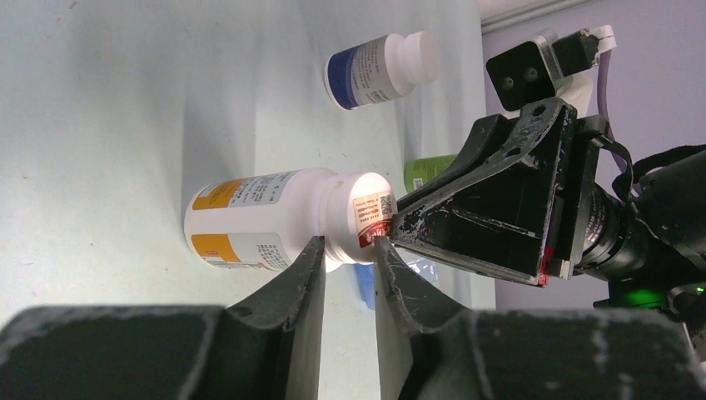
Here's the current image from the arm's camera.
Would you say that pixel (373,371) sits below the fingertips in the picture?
yep
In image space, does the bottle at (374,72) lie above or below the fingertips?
above
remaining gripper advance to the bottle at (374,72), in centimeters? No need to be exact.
18 centimeters
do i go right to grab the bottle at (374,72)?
yep
